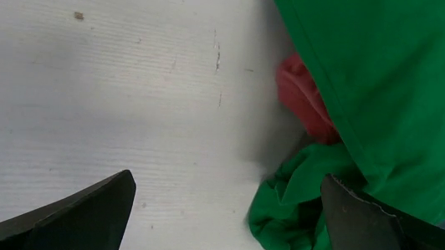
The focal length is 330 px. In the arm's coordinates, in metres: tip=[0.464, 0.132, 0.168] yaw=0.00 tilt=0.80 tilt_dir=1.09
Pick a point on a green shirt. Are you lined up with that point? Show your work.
Green shirt: at (382, 47)
Going straight down, the gripper lands at: (159, 132)
Gap right in the picture ≈ 0.136 m
Gap up in the picture ≈ 0.068 m
Picture right, in the arm's axes = (cos(yaw), sin(yaw)) = (cos(0.00), sin(0.00)) = (1.000, 0.000)
Picture up, in the arm's axes = (-sin(yaw), cos(yaw)) = (0.000, 1.000)
Move = gap right × picture right + gap up × picture up = 0.136 × (1.000, 0.000) + 0.068 × (0.000, 1.000) = (0.136, 0.068) m
New position = tip + move = (0.464, 0.132) + (0.136, 0.068) = (0.600, 0.200) m
Length of the move = √(0.136² + 0.068²) = 0.152 m
Lined up (within 0.02 m)? 0.152 ≥ 0.02, so no
